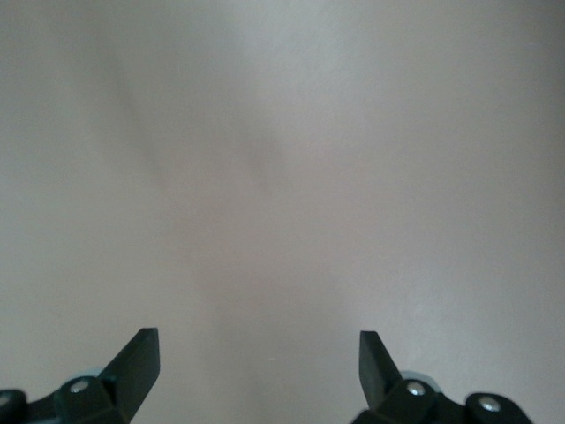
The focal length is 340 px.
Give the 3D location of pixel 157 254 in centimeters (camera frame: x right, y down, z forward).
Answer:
(-12.6, 4.1, 33.7)

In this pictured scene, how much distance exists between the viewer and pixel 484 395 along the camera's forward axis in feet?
0.326

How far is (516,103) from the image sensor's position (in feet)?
0.981

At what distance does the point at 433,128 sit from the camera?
30.6cm

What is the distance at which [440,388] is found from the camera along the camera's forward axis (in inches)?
13.02

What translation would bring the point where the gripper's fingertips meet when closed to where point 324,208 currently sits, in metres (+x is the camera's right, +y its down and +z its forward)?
(0.048, -0.064, 0.157)

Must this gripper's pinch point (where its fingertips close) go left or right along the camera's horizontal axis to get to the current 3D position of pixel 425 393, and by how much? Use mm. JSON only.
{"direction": "right", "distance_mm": 53}

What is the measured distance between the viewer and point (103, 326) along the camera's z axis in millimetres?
349

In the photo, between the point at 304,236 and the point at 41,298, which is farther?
the point at 41,298

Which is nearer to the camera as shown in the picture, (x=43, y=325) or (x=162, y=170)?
(x=162, y=170)

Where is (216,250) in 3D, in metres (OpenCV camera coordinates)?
(-0.066, 0.036, 0.332)

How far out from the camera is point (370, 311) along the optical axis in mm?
328

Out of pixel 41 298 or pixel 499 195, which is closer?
pixel 499 195

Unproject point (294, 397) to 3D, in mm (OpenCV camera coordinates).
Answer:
(10, 185, 342)

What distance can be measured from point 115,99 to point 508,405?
360 millimetres

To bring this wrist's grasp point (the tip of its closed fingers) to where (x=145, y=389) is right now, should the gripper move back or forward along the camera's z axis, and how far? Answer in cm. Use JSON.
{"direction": "back", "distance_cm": 2.8}

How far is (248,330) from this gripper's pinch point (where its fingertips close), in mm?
185

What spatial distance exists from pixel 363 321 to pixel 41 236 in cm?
33.3

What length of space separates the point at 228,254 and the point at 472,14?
30.7 centimetres

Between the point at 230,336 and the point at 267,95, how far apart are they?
0.774 feet

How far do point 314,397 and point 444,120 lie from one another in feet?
0.960

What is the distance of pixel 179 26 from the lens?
1.025ft

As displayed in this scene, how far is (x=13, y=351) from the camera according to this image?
1.180ft

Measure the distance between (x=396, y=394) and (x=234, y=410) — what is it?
29.9cm

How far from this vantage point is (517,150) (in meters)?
0.303
